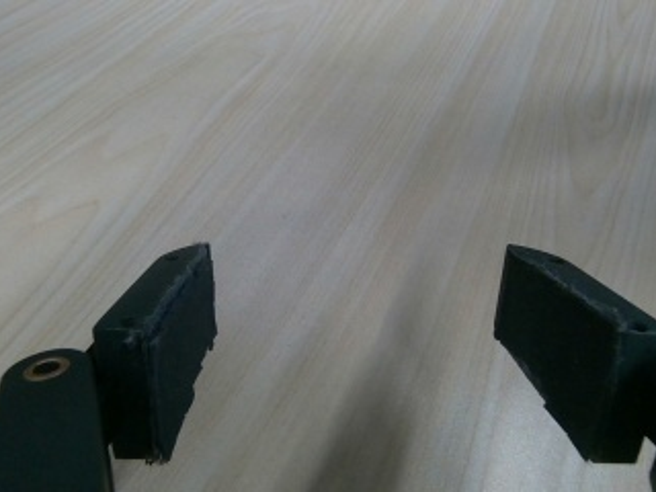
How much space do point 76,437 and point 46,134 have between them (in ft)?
0.574

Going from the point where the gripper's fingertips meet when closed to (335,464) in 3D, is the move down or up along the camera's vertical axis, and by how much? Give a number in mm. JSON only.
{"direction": "down", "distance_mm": 53}

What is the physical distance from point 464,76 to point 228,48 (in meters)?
0.120

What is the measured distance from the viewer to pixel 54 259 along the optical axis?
152 mm

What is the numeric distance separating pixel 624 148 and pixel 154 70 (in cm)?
22.0

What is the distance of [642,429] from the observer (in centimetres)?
7.2

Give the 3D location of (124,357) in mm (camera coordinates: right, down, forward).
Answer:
(-31, 17, 66)

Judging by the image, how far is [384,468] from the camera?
123 mm

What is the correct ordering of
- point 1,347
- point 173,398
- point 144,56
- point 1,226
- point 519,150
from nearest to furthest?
point 173,398 → point 1,347 → point 1,226 → point 519,150 → point 144,56

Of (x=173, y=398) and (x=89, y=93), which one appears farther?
(x=89, y=93)

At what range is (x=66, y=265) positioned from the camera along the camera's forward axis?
151 millimetres

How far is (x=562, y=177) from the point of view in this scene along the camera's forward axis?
188mm

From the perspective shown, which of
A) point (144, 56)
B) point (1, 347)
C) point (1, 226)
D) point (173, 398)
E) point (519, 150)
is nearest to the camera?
point (173, 398)

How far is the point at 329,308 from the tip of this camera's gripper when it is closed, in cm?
3.8

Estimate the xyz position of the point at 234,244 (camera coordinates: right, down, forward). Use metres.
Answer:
(-0.034, 0.000, 0.160)

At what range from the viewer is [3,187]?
0.552 ft

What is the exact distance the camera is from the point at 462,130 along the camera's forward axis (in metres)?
0.200

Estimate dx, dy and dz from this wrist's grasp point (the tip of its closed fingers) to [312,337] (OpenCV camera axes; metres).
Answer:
(-0.012, 0.022, 0.029)

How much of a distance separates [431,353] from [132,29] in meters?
0.219

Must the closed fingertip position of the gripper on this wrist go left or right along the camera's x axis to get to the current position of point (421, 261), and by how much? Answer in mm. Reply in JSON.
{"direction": "right", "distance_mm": 26}

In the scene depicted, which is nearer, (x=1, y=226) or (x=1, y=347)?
(x=1, y=347)

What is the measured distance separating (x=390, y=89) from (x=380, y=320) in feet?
0.396

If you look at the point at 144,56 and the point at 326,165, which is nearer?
the point at 326,165

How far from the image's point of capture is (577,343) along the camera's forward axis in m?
0.078

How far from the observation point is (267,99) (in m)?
0.205

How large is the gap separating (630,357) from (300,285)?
0.101 meters

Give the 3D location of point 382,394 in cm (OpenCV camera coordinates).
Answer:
(1.6, 4.5, 13.4)
